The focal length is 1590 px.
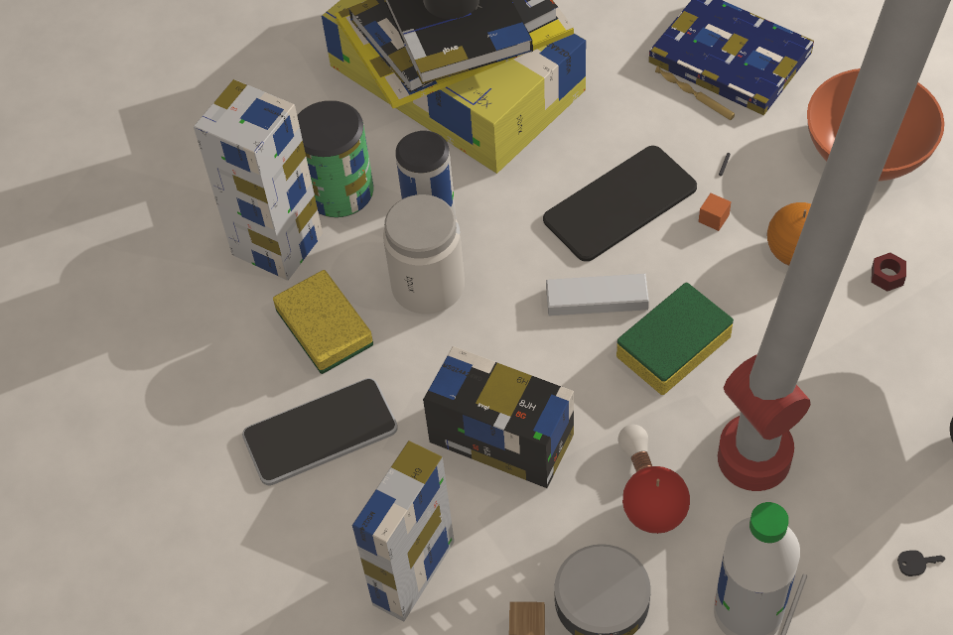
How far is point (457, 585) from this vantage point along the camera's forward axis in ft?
4.757

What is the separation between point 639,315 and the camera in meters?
1.603

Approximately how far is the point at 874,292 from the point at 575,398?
0.326 metres

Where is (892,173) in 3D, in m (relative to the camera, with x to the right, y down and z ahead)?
(0.425, -0.147, 1.626)

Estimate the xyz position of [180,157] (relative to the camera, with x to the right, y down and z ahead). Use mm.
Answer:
(-325, -176, 1746)

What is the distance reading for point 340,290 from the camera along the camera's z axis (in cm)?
160.9

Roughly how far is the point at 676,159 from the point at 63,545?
0.747 meters

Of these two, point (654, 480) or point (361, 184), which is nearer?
point (654, 480)

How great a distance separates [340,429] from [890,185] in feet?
2.084

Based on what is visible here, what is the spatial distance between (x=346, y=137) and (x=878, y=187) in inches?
22.03

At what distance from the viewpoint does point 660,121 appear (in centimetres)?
174.1

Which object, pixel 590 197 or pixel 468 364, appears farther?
pixel 590 197

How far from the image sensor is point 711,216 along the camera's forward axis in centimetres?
164.3

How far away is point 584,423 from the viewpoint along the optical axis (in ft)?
5.043

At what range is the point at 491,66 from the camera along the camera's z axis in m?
1.685

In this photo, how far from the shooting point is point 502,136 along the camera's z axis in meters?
1.673
